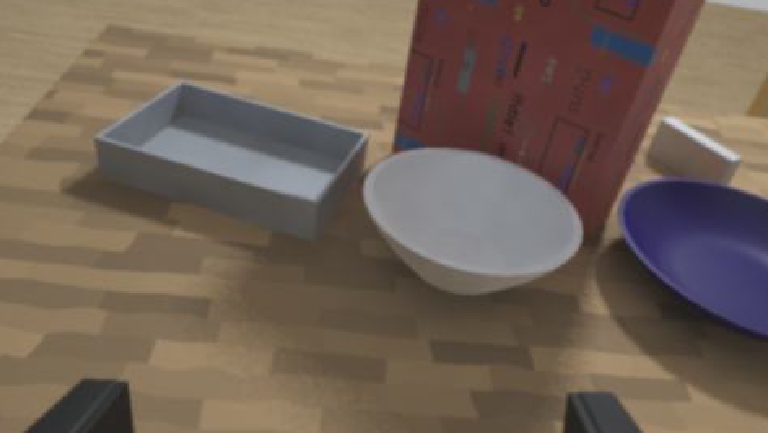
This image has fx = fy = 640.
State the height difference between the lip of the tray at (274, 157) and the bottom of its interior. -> 2.0 cm
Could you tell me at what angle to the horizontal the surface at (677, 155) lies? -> 90 deg
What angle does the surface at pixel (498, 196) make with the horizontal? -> 52 deg
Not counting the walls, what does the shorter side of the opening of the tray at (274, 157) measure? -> 7.5 cm
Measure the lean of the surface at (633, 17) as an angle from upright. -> 0 deg
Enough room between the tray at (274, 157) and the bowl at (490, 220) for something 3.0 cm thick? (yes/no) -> No
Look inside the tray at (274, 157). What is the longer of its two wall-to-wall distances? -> 11.1 cm
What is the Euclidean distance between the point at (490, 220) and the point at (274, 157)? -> 12.7 cm
